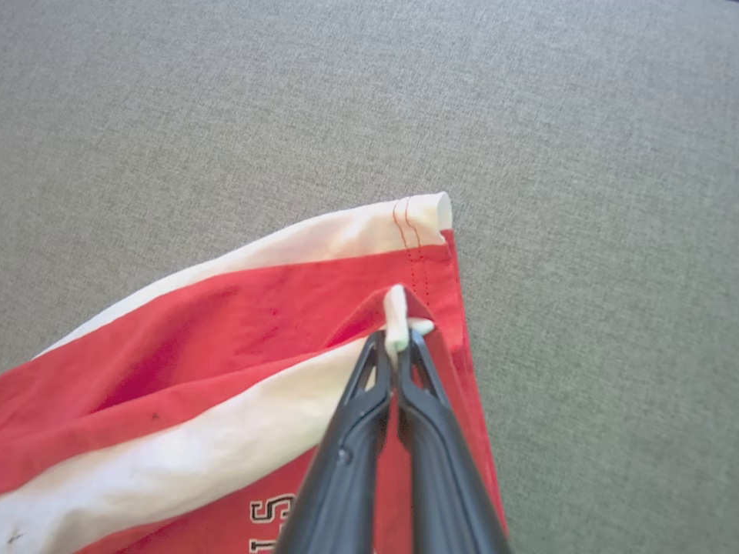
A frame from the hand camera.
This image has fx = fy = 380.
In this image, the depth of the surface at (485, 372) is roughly 15 centimeters.
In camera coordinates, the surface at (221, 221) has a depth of 21 centimeters.
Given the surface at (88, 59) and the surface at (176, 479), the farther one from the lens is the surface at (88, 59).
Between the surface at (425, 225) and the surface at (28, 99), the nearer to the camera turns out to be the surface at (425, 225).
